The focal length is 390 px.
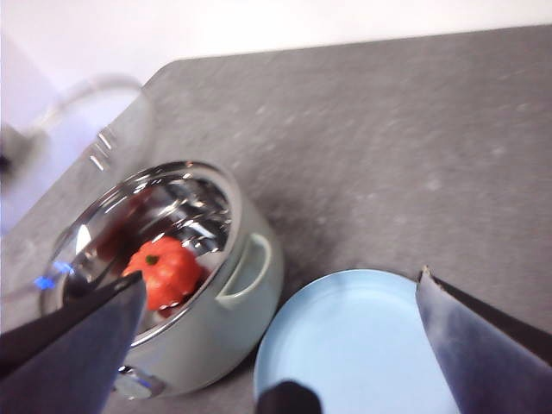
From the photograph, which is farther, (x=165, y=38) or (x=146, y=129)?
(x=165, y=38)

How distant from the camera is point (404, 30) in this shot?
70.0 centimetres

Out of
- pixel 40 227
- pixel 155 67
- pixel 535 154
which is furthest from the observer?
pixel 155 67

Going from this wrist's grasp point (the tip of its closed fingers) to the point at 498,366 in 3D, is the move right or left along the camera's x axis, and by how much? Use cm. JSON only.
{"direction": "right", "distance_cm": 4.9}

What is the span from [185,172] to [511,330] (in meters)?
0.415

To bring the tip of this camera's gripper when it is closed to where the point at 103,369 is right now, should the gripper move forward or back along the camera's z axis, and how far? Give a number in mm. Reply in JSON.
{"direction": "back", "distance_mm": 34}

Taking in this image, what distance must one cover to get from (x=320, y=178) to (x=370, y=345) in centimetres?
24.9

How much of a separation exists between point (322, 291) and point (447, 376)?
1.043ft

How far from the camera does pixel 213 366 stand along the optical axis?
0.374 m

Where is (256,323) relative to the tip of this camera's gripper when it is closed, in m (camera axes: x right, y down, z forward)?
(-0.026, 0.093, 0.257)

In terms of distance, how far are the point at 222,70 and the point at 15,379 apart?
899 millimetres

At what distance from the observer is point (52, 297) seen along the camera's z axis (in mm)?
407

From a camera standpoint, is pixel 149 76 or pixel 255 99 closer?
pixel 255 99

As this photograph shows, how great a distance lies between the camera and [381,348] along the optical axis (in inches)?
14.93

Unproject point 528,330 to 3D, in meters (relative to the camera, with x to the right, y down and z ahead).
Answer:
(0.058, 0.030, 0.092)

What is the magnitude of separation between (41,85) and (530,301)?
1454mm

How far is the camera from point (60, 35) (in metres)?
1.132

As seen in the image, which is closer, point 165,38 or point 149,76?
point 165,38

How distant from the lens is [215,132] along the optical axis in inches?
29.08

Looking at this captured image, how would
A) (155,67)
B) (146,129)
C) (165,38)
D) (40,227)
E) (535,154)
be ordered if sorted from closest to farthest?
(535,154) < (40,227) < (146,129) < (165,38) < (155,67)

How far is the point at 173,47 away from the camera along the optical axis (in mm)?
990

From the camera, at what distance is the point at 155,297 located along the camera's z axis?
1.343 feet

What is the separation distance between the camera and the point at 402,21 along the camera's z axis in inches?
27.07

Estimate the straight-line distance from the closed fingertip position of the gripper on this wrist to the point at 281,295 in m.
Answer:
0.336

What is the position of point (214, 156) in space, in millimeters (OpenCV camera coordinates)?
(-122, -88, 689)

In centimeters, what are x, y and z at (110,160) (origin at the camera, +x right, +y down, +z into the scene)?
(-36.0, -9.4, 81.6)

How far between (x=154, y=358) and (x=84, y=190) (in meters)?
0.553
